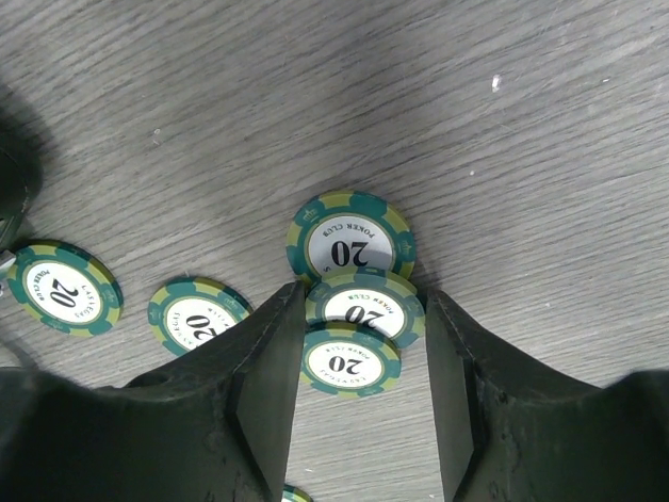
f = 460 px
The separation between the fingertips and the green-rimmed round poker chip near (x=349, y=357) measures 2.2 cm.
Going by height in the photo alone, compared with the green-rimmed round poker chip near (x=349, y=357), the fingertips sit higher.
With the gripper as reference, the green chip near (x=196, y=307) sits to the left.
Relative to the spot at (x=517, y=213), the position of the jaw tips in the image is lower.
